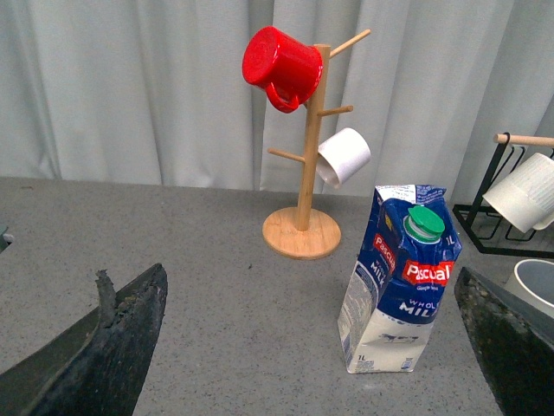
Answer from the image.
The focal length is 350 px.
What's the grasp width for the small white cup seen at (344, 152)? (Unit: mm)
61 millimetres
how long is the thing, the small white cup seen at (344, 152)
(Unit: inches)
3.5 inches
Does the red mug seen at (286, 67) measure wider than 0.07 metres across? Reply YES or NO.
YES
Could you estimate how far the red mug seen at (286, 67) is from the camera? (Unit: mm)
380 millimetres
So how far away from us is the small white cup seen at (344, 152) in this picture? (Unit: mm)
499 millimetres
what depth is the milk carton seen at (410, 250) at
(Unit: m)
0.272 metres
